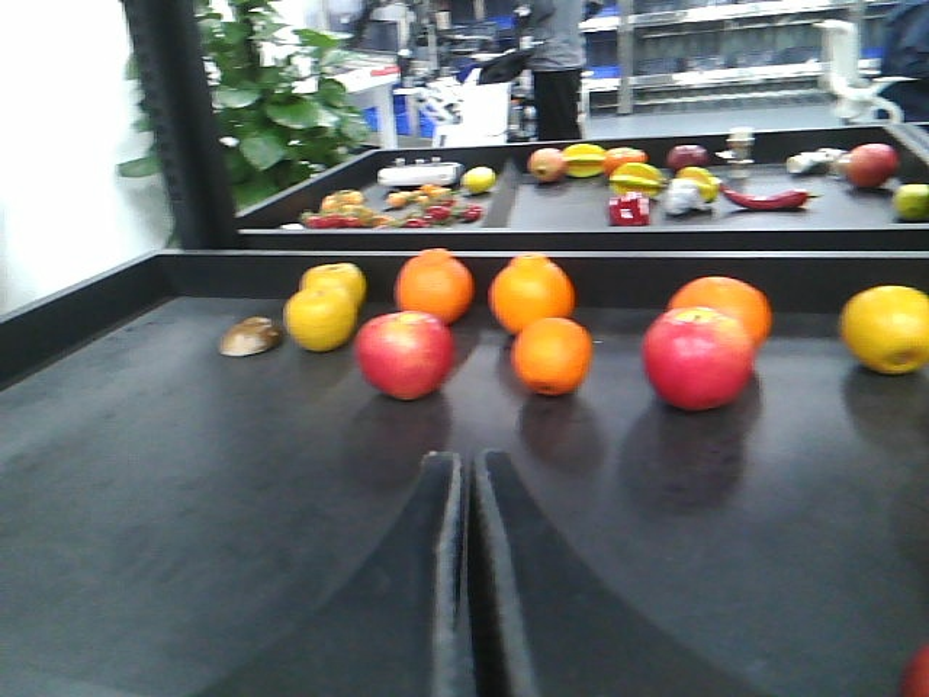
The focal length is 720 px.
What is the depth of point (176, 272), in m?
1.106
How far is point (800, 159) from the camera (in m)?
1.427
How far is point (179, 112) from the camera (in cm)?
105.4
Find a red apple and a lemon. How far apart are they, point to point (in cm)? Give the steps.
Red apple: pixel (404, 349), depth ≈ 70.4 cm
Lemon: pixel (321, 315), depth ≈ 84.8 cm
Gap in the image plane ≈ 11.4 cm
Depth gap = 84.8 − 70.4 = 14.4 cm
Straight-line distance = √(gap in the image plane² + depth gap²) = √(11.4² + 14.4²) = 18.4 cm
